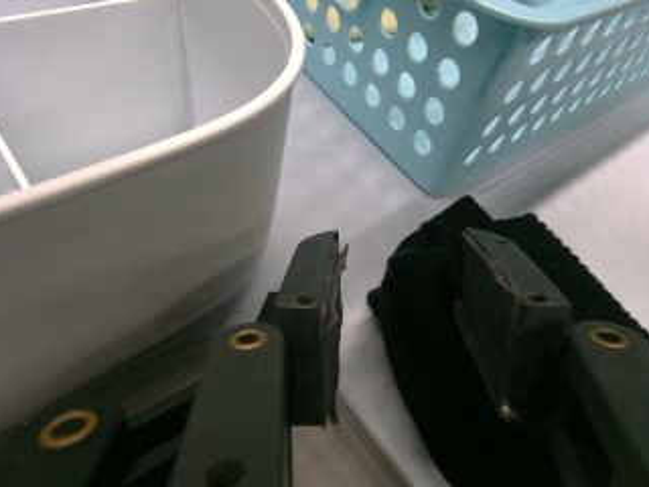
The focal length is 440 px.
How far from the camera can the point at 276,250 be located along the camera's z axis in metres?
0.15

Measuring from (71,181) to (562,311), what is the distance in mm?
77

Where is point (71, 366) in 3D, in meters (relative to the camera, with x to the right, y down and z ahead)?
(-0.057, 0.028, 0.104)

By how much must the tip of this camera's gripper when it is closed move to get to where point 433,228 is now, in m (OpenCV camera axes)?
(0.018, -0.013, 0.034)

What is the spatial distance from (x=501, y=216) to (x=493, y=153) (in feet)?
0.09

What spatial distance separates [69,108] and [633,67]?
249 millimetres

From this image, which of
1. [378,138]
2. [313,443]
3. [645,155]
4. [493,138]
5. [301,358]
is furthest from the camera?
[645,155]

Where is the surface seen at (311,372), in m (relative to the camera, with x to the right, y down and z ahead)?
(-0.002, 0.022, 0.075)

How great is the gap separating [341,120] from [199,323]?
0.11 meters

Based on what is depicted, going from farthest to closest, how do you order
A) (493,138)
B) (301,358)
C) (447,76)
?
1. (493,138)
2. (447,76)
3. (301,358)

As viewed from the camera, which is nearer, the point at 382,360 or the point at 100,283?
the point at 100,283

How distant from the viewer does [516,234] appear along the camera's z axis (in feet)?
0.44

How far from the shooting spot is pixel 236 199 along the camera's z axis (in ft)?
0.32

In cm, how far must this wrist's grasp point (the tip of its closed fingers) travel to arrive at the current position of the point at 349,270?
4.3

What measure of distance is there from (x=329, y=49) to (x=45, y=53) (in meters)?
0.10

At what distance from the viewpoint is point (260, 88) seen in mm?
116

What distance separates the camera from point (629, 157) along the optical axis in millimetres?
217

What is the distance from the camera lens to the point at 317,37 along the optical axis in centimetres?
18.8

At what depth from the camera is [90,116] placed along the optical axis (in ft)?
0.47

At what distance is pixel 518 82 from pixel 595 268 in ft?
0.29

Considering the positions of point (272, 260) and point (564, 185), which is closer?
point (272, 260)

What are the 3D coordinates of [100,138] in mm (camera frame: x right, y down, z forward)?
(-74, -35, 152)

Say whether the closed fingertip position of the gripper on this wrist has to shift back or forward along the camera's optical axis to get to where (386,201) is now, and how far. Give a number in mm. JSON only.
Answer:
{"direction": "forward", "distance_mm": 62}

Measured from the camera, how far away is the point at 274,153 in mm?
98

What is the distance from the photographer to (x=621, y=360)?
5.9 cm

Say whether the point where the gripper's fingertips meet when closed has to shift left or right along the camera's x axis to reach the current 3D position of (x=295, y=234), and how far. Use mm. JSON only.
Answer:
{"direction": "left", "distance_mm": 29}
